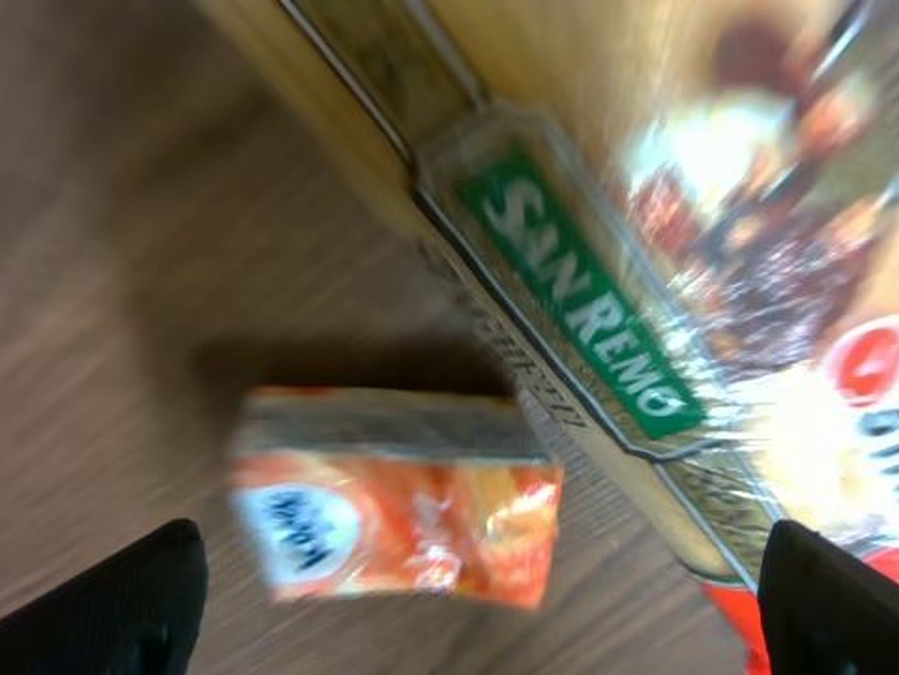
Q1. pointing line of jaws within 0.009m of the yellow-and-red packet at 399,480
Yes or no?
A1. no

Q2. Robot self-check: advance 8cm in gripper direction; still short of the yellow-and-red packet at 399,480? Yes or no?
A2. no

